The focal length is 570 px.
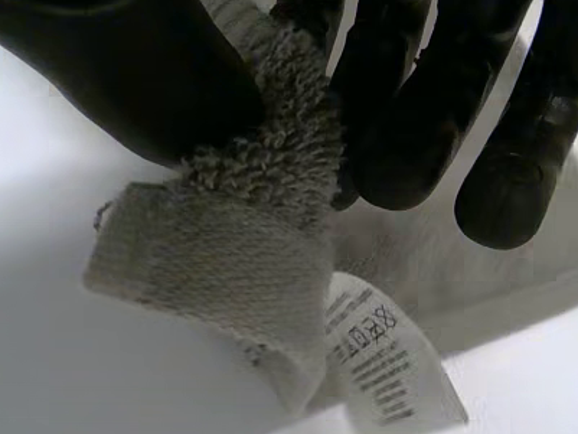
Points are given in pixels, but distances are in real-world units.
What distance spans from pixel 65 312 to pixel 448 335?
15.4 cm

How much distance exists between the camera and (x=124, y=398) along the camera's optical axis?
0.502 ft

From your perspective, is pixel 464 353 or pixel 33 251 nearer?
pixel 33 251

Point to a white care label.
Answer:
(379, 361)

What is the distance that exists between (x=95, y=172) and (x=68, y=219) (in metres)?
0.020

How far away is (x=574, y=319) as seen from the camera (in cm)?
29.4

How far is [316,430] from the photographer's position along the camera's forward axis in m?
0.179

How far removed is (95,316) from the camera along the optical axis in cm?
15.9

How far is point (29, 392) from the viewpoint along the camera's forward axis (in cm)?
14.2

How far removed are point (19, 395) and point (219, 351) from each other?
57 mm

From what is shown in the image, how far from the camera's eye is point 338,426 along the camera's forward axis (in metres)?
0.184

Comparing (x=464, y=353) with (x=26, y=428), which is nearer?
(x=26, y=428)

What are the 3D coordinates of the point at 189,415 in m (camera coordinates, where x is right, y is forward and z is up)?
(-0.028, 0.160, -0.057)

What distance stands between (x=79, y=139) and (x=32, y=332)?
0.066 meters

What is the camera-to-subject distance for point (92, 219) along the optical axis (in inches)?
6.82

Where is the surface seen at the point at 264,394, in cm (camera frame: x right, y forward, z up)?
(-0.8, 17.6, -5.6)

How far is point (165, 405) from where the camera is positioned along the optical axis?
158 millimetres
